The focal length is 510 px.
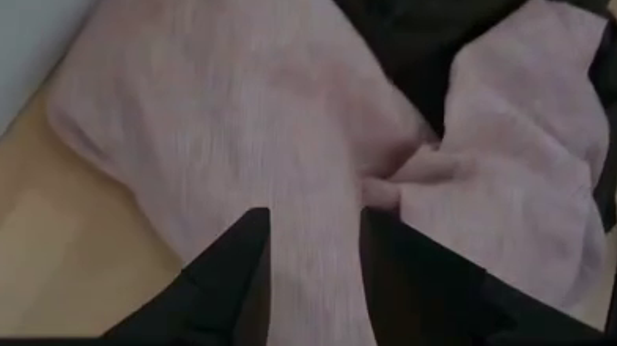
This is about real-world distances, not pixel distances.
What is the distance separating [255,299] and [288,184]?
191 mm

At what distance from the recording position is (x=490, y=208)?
0.284 metres

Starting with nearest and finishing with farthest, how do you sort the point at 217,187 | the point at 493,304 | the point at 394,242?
the point at 493,304
the point at 394,242
the point at 217,187

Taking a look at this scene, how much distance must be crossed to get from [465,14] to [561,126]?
9.7 centimetres

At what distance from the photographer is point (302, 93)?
0.949 ft

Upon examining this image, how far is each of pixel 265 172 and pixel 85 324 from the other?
0.528 feet

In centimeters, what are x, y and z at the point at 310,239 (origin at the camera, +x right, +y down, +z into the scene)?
(0.1, 3.3, 25.7)

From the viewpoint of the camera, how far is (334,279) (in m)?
0.254

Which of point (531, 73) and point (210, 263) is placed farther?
point (531, 73)

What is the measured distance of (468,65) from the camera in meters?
0.342

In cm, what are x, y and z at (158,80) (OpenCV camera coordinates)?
(-7.9, -4.8, 26.0)

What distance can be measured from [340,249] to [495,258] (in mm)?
84

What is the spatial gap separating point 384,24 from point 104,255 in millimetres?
245

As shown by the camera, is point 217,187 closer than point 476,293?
No

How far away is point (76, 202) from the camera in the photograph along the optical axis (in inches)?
13.07

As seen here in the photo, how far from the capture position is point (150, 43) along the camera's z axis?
268mm

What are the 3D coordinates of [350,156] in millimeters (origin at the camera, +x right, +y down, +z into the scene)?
(24, -10, 302)

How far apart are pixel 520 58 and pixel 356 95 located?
0.395ft

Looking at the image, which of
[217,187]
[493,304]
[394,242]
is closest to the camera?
[493,304]

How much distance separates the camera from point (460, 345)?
0.215 ft

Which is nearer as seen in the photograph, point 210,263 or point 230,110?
point 210,263

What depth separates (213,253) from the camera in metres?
0.082

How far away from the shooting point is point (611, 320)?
0.422 meters
